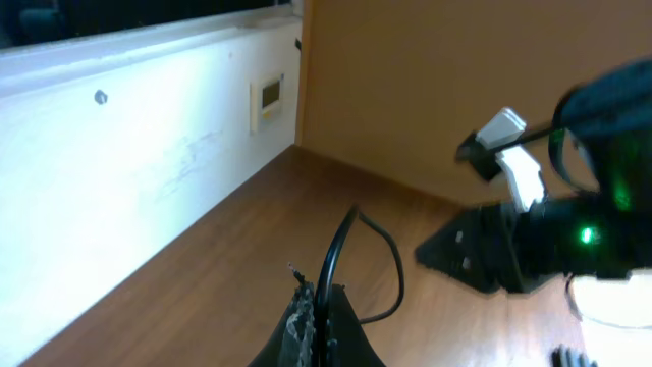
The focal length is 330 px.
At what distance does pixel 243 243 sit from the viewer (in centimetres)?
70.5

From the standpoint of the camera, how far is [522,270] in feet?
0.76

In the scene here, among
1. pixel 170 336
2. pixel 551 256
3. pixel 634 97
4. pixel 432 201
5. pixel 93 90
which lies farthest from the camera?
pixel 432 201

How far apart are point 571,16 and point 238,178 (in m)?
0.78

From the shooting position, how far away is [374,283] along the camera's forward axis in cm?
66.2

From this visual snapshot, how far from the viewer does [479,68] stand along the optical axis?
73.0cm

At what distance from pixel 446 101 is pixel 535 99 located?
0.606ft

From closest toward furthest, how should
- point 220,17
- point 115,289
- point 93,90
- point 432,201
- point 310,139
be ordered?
point 93,90
point 115,289
point 220,17
point 432,201
point 310,139

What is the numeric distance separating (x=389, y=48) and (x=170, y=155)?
1.813ft

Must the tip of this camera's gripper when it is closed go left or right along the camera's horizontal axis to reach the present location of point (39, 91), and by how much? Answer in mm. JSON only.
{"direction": "left", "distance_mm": 328}

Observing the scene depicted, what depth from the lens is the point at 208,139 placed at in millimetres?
673

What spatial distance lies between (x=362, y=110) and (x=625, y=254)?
2.486 feet

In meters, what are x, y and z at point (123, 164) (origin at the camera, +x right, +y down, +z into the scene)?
(-0.315, -0.031, 0.510)

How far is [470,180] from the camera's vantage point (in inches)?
34.37

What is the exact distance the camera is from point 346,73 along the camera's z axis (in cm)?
87.9

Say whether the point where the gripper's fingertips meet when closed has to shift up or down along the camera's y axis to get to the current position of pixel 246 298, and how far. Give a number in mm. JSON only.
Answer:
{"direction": "down", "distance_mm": 173}

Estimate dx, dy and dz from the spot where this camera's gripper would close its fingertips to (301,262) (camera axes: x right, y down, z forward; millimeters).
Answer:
(-52, 127, 586)

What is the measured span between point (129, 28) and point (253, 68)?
0.26 metres

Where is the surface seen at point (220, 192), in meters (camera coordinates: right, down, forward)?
(-0.252, 0.019, 0.785)

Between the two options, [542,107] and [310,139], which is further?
[310,139]

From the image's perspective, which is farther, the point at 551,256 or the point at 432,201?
the point at 432,201

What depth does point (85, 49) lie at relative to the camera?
0.44 m

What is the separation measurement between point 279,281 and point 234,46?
46.7cm

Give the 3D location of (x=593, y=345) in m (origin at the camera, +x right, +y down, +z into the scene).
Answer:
(0.503, 0.303, 0.617)

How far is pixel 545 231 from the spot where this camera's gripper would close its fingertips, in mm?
203

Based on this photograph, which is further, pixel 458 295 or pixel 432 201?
pixel 432 201

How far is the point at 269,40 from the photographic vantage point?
745mm
